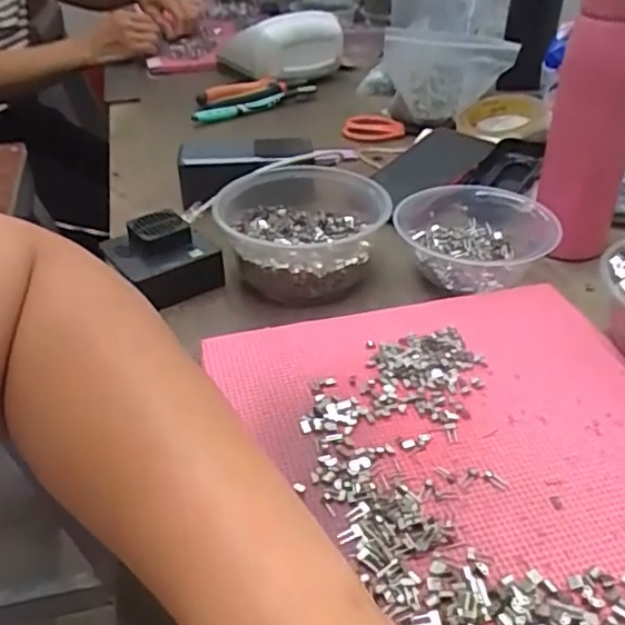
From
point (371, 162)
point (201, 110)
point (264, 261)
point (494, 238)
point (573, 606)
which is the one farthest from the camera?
point (201, 110)

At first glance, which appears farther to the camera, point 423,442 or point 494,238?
point 494,238

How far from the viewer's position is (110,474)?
0.754ft

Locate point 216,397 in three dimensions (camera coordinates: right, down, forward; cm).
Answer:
(-3.8, 3.4, 25.3)

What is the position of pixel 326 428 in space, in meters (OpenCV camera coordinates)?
(0.008, 0.067, 0.366)

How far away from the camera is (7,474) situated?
1.18 metres

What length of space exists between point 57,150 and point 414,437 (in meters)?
0.88

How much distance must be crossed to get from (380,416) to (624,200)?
1.185ft

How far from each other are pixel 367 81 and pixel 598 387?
0.65 metres

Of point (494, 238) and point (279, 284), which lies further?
point (494, 238)

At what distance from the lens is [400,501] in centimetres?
32.5

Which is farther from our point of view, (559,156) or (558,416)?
(559,156)

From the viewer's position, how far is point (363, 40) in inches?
39.96

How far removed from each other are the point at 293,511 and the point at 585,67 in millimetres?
406

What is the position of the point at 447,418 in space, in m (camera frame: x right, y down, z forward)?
(0.079, 0.062, 0.373)

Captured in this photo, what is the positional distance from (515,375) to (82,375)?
27.3cm

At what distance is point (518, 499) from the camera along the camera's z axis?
332mm

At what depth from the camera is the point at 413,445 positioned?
357 millimetres

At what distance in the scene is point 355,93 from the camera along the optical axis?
94.9 cm

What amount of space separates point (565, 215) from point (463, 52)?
1.210ft

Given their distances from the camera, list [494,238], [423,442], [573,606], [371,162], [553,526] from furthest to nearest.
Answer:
[371,162] → [494,238] → [423,442] → [553,526] → [573,606]

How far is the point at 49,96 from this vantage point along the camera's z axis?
3.993ft

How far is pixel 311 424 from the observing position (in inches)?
14.51
